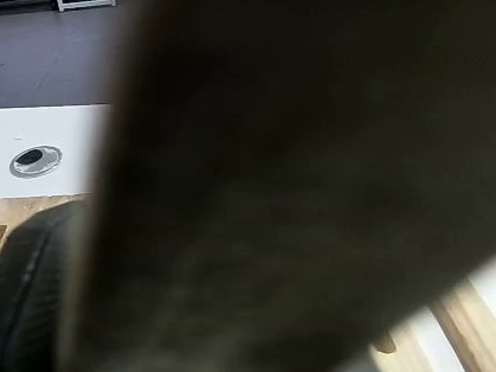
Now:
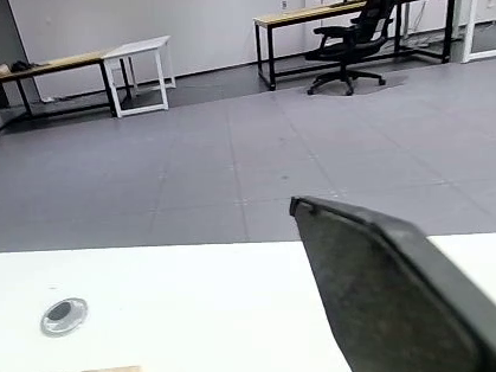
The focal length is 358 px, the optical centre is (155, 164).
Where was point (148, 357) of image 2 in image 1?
hidden
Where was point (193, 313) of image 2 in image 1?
hidden
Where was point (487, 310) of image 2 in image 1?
on the gripper
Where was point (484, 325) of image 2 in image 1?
on the gripper
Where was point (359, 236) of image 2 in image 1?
on the gripper
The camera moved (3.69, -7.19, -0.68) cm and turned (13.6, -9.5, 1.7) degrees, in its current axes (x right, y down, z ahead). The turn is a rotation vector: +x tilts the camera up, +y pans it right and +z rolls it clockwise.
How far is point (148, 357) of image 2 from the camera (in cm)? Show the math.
In image 1: hidden, so can't triangulate
Depth ≈ 31.3 cm
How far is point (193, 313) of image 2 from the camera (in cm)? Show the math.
In image 1: hidden, so can't triangulate
Depth ≈ 34.7 cm
